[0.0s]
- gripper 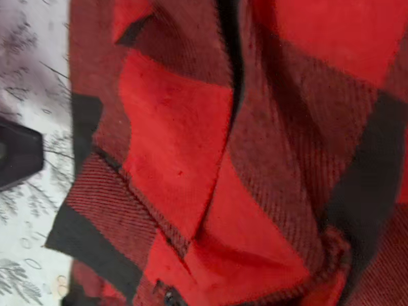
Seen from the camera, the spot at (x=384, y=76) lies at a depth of 8 centimeters.
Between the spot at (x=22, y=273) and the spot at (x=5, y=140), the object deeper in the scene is the spot at (x=22, y=273).
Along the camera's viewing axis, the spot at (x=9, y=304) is 21 centimeters out.
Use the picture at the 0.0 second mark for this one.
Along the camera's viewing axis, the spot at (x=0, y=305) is 21 centimeters out.
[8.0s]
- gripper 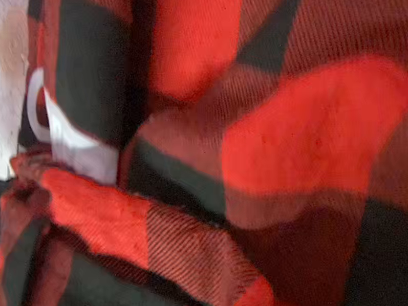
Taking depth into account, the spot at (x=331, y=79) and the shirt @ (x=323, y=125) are 1 centimeter apart.
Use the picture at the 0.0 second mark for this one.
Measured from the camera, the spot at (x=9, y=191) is 19 centimeters away.
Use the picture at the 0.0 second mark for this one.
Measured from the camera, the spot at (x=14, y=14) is 16 centimeters away.
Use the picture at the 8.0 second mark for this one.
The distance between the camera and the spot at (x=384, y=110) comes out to 7 centimeters.
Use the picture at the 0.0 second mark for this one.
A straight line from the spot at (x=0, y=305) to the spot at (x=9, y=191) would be 7 centimeters long.
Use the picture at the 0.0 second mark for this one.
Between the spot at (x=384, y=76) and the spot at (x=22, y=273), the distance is 20 centimeters.
